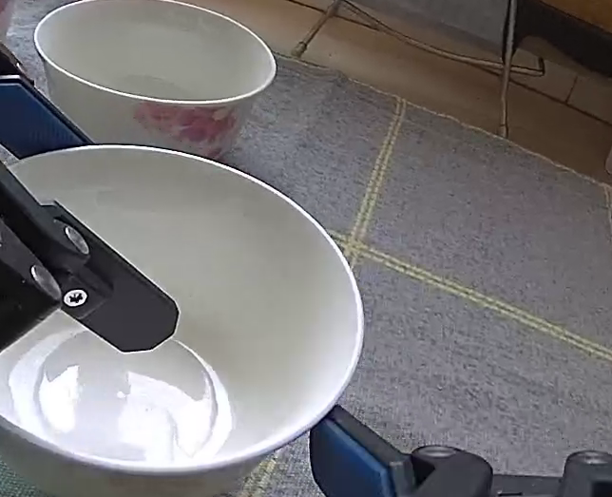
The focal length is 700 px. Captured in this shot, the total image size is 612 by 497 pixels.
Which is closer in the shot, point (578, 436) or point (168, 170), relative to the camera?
point (168, 170)

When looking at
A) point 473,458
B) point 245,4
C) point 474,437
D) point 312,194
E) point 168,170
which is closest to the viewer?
point 473,458

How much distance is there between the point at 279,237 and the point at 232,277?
0.057 ft

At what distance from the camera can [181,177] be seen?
0.193 m

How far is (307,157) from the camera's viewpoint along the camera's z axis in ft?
1.196

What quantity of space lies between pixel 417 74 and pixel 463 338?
25.3cm

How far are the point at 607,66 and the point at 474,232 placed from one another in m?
0.176

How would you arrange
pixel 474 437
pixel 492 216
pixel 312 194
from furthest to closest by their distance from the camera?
pixel 492 216 → pixel 312 194 → pixel 474 437

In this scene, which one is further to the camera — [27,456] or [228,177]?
[228,177]

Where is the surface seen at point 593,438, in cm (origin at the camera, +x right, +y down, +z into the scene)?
(12.3, 7.7, 27.2)

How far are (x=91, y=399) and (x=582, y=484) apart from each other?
0.121 meters

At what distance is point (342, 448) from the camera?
0.409ft

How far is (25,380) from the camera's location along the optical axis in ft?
0.528

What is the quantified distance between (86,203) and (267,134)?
0.194 metres

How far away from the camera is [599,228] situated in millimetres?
401

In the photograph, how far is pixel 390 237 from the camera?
1.094ft

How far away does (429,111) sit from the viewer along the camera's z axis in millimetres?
446

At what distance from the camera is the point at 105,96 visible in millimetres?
267

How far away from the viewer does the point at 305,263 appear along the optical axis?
18.1 cm

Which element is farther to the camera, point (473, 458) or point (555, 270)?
point (555, 270)

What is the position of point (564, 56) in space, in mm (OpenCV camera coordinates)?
(176, -123, 437)

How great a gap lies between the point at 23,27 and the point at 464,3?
0.914ft

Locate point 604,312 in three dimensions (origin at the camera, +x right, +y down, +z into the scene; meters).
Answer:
(0.155, 0.031, 0.339)
